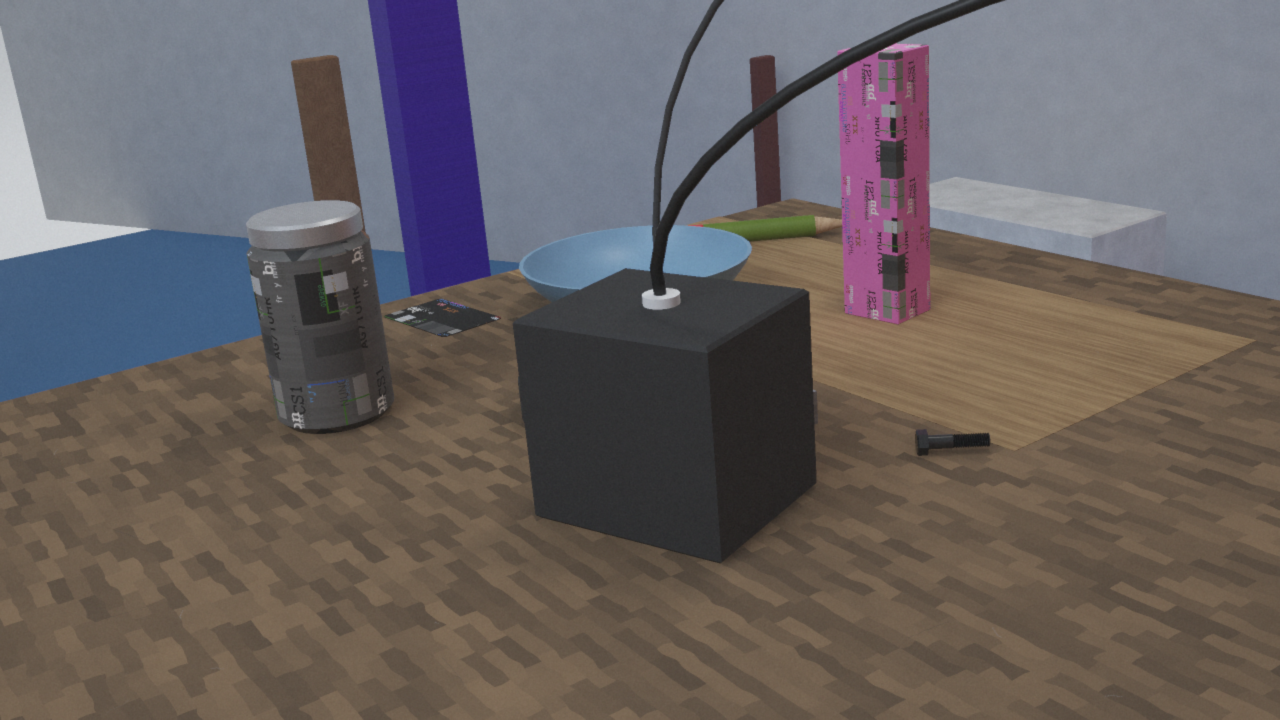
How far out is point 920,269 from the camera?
92.6 cm

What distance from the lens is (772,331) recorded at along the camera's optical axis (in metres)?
0.631

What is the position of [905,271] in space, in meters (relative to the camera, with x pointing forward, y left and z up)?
(0.914, -0.184, 0.061)

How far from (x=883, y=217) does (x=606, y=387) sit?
0.349 m

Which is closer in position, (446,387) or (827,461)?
(827,461)

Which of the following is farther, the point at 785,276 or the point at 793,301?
the point at 785,276

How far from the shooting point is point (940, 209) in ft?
9.224

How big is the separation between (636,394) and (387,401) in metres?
0.267

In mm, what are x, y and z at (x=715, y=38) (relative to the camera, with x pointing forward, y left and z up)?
(3636, -208, 885)

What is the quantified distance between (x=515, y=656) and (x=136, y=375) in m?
0.511

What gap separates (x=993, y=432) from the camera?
738 mm

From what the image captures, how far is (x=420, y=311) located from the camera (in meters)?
1.041

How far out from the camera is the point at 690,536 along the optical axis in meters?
0.626

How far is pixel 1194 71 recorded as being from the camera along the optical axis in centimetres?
303.7

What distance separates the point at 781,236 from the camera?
3.780ft

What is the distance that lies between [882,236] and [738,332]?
33.4 cm

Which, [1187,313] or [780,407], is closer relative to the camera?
[780,407]
